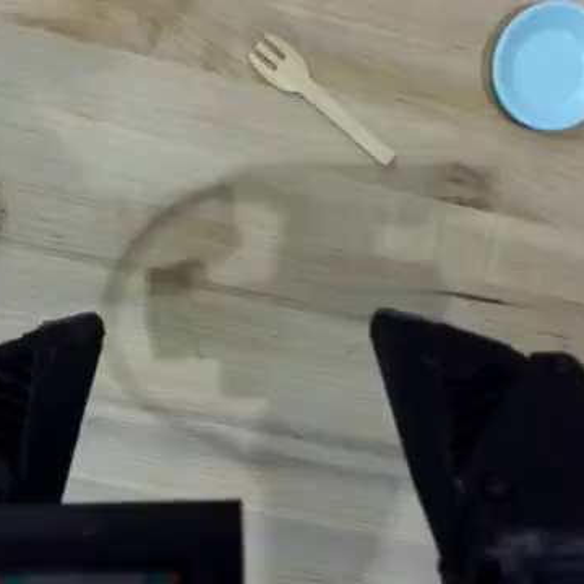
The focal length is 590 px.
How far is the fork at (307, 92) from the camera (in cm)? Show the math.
Physical span ≈ 10.8 cm
Opposite edges: (256, 41), (377, 162)
Apparent span = √((377 − 256)² + (162 − 41)²) = 171 px
Depth = focal length × physical span ÷ apparent span = 590 × 10.8 ÷ 171 = 37.3 cm
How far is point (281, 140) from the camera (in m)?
0.385
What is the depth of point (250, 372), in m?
0.403
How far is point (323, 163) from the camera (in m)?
0.389
